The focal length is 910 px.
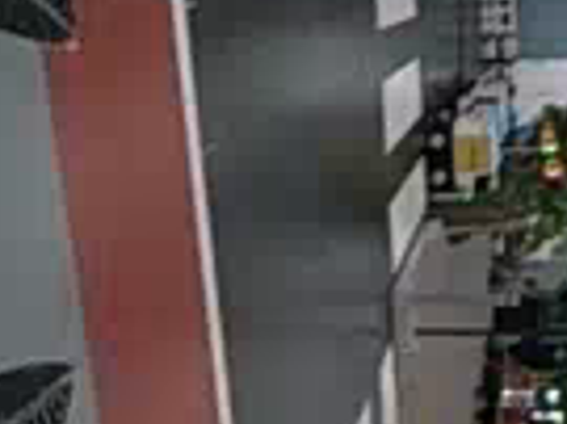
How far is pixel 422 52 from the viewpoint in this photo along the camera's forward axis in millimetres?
8909

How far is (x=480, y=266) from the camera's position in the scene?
10501mm

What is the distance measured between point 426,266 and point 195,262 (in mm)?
5265

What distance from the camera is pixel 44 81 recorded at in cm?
232.7

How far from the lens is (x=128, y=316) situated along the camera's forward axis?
9.009 ft

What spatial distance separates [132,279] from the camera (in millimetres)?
2791

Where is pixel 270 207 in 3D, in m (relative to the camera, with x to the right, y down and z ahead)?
(-0.042, -0.020, 4.117)

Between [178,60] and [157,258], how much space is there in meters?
0.680

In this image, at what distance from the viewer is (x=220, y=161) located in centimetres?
350.5

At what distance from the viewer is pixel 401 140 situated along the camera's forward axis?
25.246ft

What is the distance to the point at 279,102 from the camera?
4.283m

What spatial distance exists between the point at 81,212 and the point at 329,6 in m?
3.073

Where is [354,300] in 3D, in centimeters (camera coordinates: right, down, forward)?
(46.6, 55.6, 576.0)

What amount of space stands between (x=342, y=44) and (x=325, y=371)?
1.969 m

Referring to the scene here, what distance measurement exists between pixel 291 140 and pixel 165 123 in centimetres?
151.4

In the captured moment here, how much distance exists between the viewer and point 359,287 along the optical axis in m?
5.959

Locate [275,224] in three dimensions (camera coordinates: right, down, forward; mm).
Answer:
(-24, 55, 4157)
